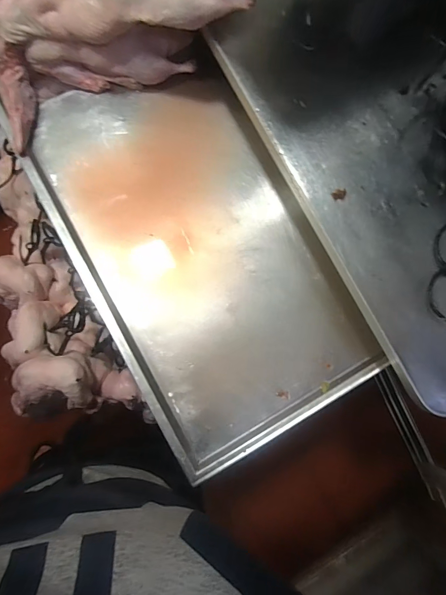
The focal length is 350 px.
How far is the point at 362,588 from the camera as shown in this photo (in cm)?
99.4

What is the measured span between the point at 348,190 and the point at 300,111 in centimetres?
14.3

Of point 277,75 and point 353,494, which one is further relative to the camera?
point 353,494

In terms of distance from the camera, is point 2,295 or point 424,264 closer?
point 424,264

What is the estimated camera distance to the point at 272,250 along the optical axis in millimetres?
616

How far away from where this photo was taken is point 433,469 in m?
1.237

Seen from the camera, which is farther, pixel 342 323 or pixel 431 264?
pixel 342 323

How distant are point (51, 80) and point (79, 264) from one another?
340 mm

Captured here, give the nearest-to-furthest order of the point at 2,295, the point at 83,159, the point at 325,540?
the point at 83,159
the point at 2,295
the point at 325,540

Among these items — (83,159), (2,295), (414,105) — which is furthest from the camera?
(2,295)

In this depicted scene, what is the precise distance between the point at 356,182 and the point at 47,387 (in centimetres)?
69.2

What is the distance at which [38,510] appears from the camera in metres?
0.329

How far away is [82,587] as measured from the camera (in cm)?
19.4

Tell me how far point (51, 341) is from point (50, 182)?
1.130 ft

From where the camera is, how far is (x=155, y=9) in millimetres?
526

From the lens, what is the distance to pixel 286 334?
0.603m

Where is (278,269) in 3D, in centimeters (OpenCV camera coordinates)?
(9.7, -4.8, 61.4)

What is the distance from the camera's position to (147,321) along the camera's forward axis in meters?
0.586

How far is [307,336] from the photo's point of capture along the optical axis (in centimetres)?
60.2

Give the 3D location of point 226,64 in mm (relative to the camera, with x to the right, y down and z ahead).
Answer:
(6, -366, 571)

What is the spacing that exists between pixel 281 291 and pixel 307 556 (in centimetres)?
96.7

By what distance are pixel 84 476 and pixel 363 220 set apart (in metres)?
0.511

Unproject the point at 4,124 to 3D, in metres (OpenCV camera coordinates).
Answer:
(-0.364, -0.288, 0.615)
